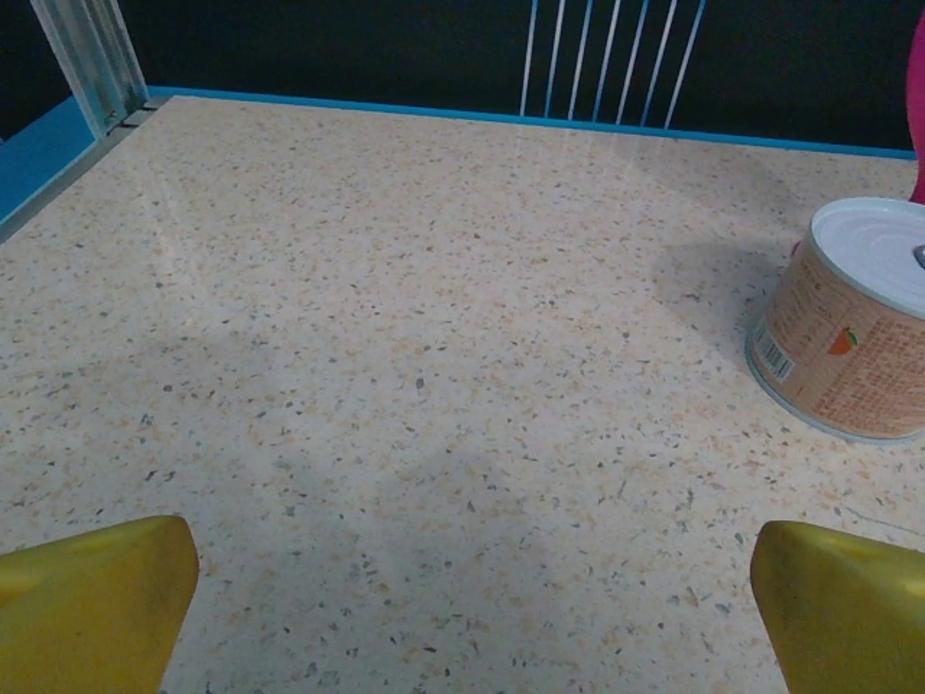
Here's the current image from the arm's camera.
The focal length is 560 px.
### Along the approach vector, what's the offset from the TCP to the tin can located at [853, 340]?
11.0 centimetres

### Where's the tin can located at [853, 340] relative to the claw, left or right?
right

